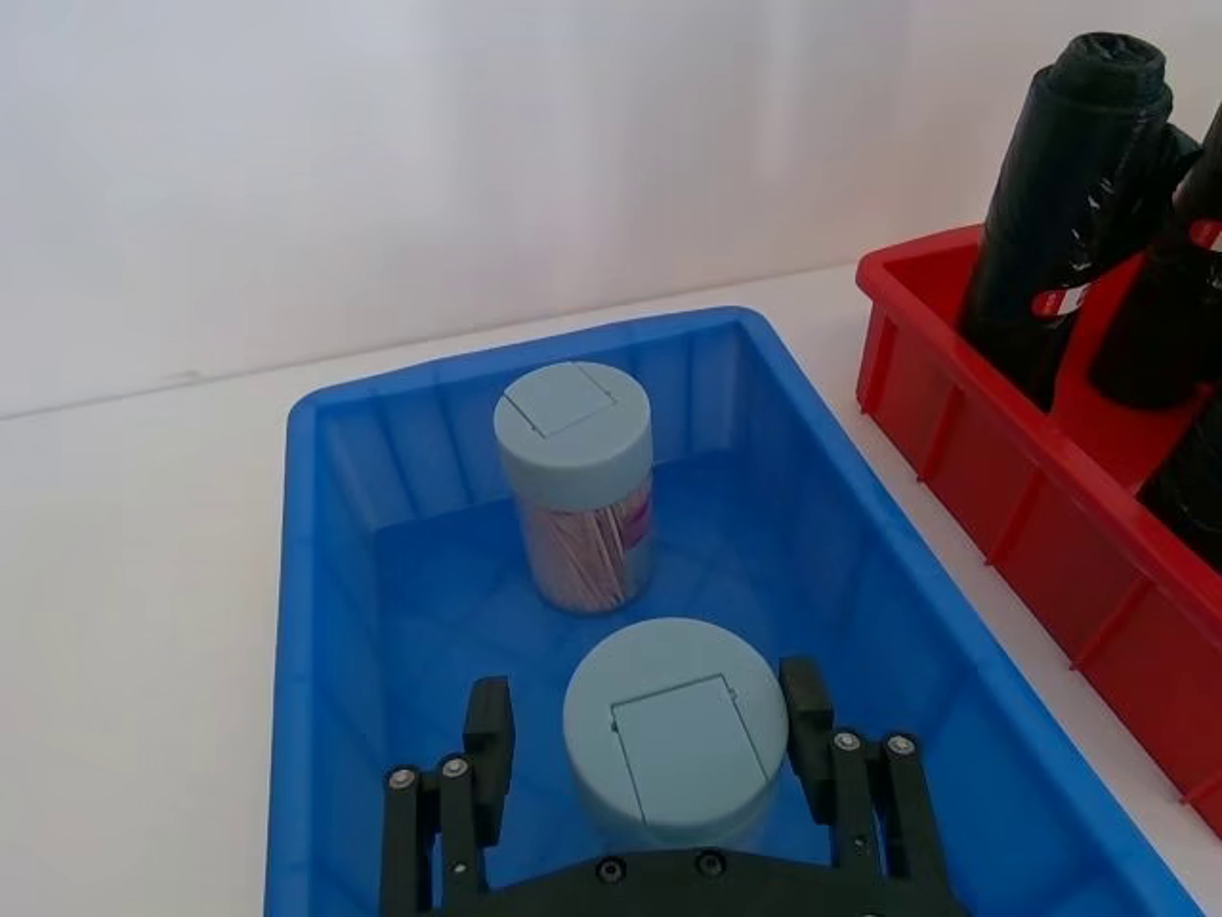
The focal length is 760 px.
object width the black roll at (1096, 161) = 4.8 cm
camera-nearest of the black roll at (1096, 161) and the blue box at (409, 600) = The black roll
